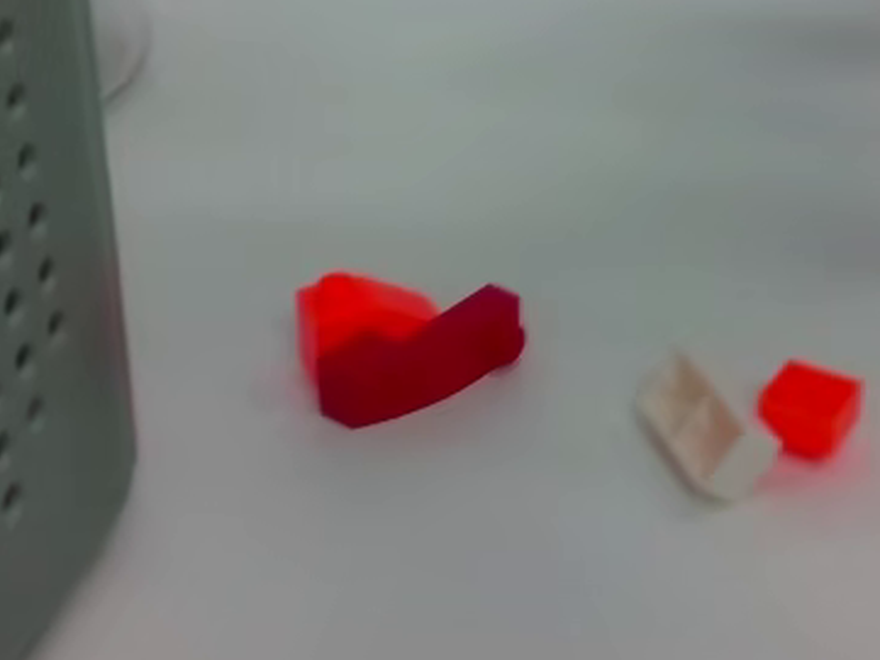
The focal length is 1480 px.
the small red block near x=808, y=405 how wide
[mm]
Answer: roughly 18 mm
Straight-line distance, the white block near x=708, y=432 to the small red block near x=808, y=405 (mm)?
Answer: roughly 21 mm
